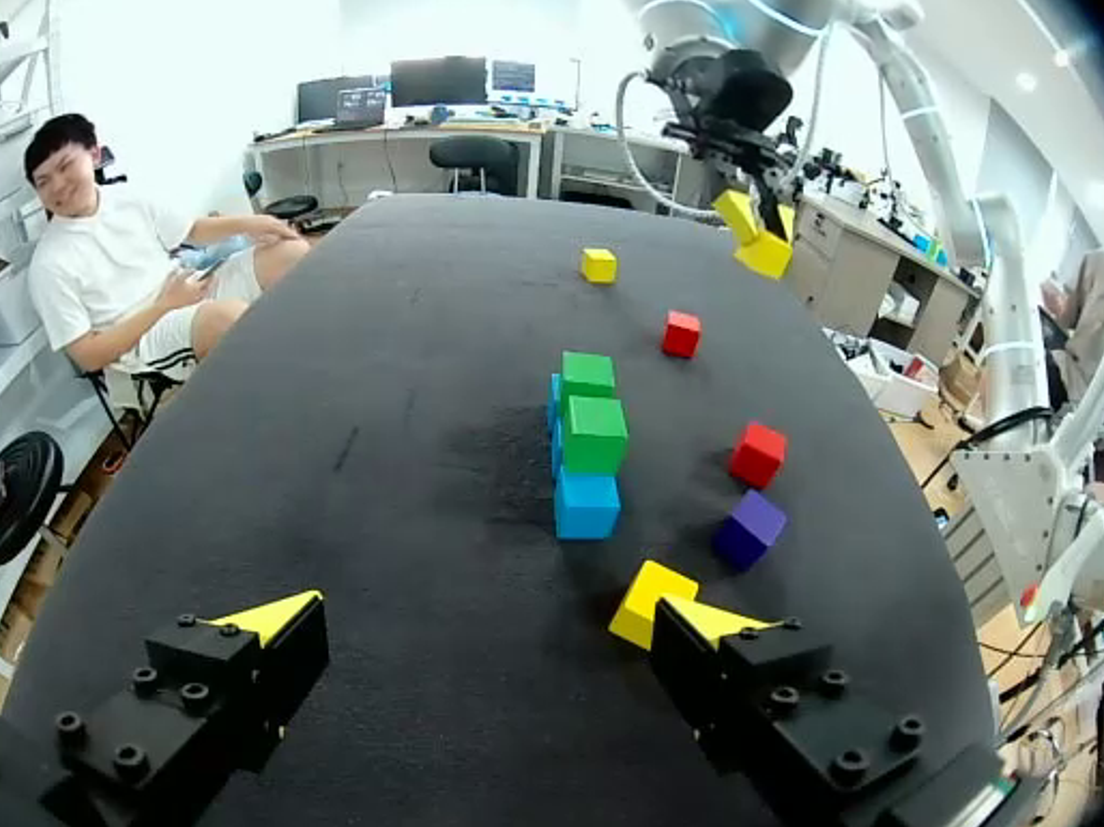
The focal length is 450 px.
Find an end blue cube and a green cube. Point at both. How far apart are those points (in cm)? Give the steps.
End blue cube: pixel (587, 499), depth ~ 23.1 cm
Green cube: pixel (591, 424), depth ~ 23.0 cm
Gap across the image ~ 3.9 cm
Depth gap = 23.1 - 23.0 = 0.1 cm
Distance = sqrt(gap across the image**2 + depth gap**2) = sqrt(3.9**2 + 0.1**2) = 3.9 cm
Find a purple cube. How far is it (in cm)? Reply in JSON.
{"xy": [750, 531], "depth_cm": 21.6}
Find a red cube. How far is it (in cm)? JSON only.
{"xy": [759, 456], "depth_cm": 26.4}
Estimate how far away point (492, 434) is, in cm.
30.7
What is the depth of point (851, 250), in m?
1.329
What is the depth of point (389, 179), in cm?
258.9
